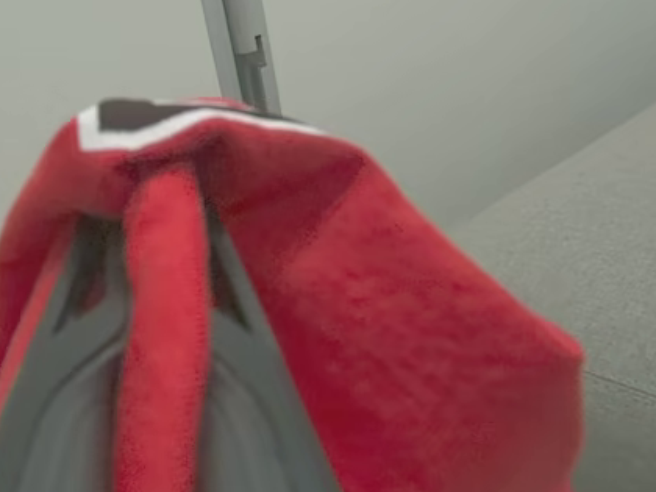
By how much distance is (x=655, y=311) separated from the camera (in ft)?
1.73

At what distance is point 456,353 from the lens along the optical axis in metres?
0.12

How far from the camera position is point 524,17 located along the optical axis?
111.0cm

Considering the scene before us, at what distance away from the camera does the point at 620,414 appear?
1.632 ft

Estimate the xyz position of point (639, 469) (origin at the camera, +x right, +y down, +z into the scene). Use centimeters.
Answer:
(17.2, 12.4, 48.9)

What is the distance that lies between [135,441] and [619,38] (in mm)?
1361

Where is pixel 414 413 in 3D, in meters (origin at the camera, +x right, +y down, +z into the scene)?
(0.012, 0.023, 0.115)

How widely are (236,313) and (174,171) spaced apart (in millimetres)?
20

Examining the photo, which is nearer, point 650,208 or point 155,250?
point 155,250

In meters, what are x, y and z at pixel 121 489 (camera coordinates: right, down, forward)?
(-0.018, 0.022, 0.069)

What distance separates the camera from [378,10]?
2.973 ft

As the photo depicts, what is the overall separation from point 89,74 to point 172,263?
63.2 cm

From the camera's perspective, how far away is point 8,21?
1.946 feet

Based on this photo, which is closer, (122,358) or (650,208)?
(122,358)

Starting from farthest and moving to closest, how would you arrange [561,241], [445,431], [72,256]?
[561,241] > [445,431] > [72,256]

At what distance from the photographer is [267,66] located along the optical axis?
806mm

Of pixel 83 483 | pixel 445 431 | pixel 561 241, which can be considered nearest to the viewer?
pixel 83 483

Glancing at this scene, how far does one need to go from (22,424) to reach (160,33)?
0.69 m

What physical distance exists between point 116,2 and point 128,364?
25.80 inches

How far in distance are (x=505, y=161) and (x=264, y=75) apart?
47.7 centimetres

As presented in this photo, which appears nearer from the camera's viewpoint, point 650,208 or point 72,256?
point 72,256

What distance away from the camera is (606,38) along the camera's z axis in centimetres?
127.1

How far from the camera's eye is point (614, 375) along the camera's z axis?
0.51 metres
